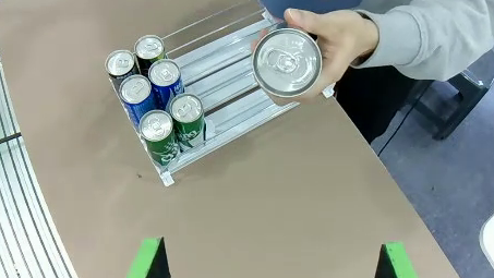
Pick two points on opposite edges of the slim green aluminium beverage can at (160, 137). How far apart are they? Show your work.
Physical size ≈ 4.6 cm
Opposite edges: (145, 141), (175, 134)
Size in the image = √((175 − 145)² + (141 − 134)²) = 31 px
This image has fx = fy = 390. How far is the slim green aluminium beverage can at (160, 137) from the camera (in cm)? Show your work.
Depth = focal length × physical size / size in the image = 390 × 4.6 / 31 = 57.9 cm
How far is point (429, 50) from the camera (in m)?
0.480
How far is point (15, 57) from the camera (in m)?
0.755
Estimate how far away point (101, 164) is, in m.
0.689
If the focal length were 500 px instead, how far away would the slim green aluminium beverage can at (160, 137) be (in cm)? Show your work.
Depth = focal length × physical size / size in the image = 500 × 4.6 / 31 = 74.2 cm
